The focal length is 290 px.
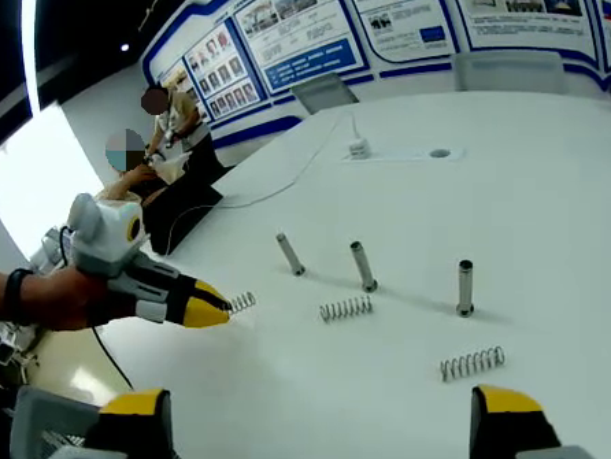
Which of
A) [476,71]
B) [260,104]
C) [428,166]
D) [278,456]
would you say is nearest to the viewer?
[278,456]

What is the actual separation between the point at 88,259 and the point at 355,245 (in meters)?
0.263

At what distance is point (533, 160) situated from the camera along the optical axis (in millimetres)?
364

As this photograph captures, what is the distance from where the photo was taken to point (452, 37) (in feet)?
4.944

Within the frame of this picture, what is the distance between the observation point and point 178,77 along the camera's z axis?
3394 mm

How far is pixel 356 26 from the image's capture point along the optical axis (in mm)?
1857

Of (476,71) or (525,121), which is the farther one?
(476,71)

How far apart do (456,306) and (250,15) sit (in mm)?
3073

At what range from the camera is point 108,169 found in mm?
3610

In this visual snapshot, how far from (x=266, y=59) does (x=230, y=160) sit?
175.9cm

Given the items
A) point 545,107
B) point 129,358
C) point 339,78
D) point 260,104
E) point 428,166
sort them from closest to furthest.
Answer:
point 129,358, point 428,166, point 545,107, point 339,78, point 260,104

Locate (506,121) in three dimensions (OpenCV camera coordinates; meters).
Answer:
(0.464, -0.271, 0.526)

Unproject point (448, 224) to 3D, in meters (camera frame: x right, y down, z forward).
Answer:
(0.177, -0.010, 0.328)

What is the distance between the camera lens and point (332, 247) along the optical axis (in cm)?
38.0

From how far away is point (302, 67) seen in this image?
2415mm

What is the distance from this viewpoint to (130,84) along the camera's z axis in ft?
12.031

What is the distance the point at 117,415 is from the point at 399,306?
0.249 meters

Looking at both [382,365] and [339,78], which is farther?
[339,78]

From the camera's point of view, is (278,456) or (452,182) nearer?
(278,456)

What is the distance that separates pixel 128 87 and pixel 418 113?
4.789m

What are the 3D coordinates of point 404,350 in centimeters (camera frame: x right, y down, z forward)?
(8.4, 10.2, 22.0)

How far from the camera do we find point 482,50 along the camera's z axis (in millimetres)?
1429

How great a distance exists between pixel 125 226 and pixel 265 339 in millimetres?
187
